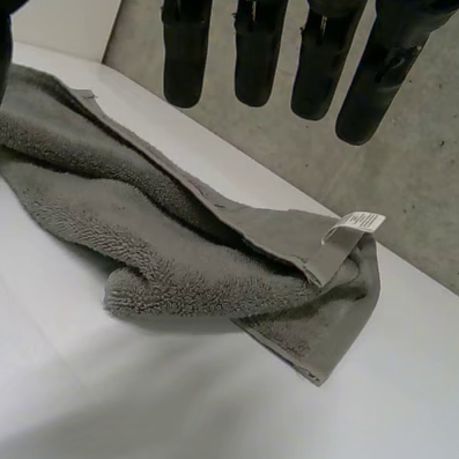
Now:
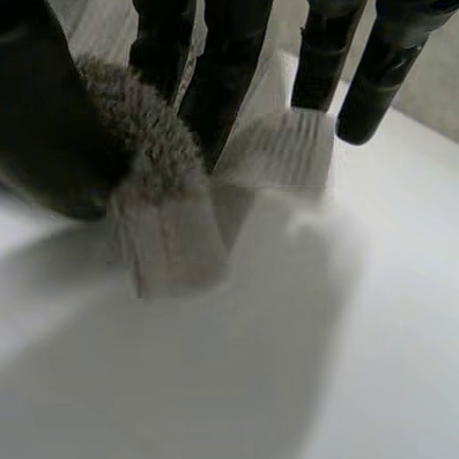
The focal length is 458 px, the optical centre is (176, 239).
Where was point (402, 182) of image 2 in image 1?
out of view
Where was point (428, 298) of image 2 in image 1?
out of view
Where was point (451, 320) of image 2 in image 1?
out of view
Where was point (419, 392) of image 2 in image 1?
out of view
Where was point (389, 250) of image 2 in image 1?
out of view
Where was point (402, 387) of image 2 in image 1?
out of view
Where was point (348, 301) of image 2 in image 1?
out of view
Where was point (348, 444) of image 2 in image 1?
out of view
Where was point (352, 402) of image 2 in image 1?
out of view
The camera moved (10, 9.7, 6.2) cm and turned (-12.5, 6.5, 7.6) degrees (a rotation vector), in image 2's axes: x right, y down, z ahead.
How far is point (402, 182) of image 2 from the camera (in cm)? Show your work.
Match in image 1: out of view, so can't triangulate
Depth by eye ≈ 35.8 cm
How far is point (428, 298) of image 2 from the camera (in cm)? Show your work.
Match in image 1: out of view, so can't triangulate
Depth by eye ≈ 26.4 cm
